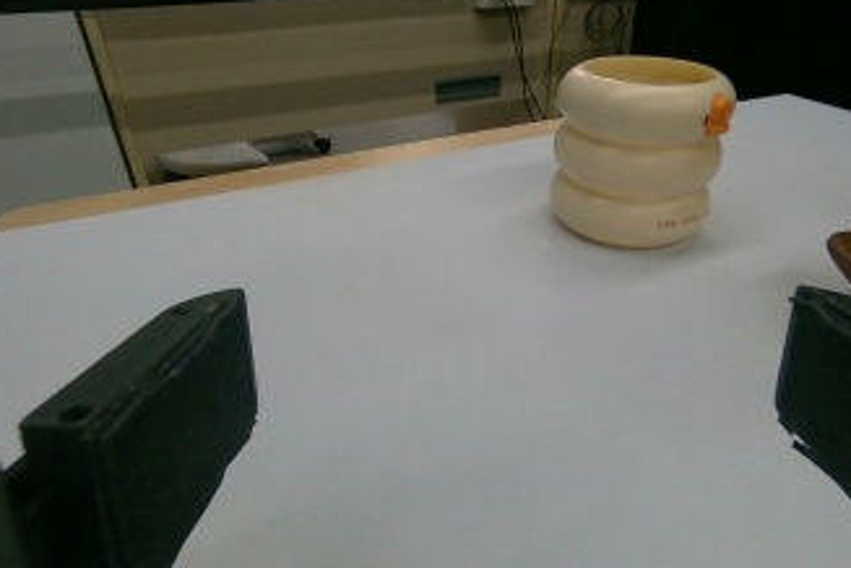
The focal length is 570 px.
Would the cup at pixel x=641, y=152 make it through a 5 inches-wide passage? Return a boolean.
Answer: True
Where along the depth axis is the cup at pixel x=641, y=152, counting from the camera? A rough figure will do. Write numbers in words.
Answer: Twelve inches
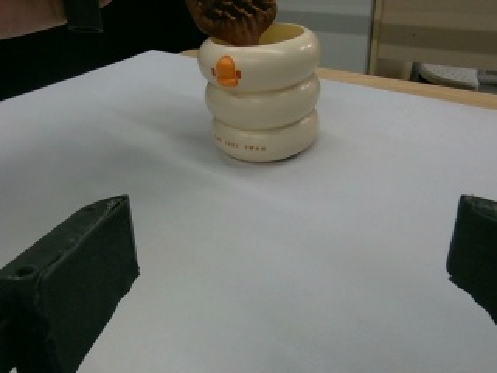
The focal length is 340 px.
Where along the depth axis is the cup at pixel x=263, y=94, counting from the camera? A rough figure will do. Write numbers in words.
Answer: Ten inches
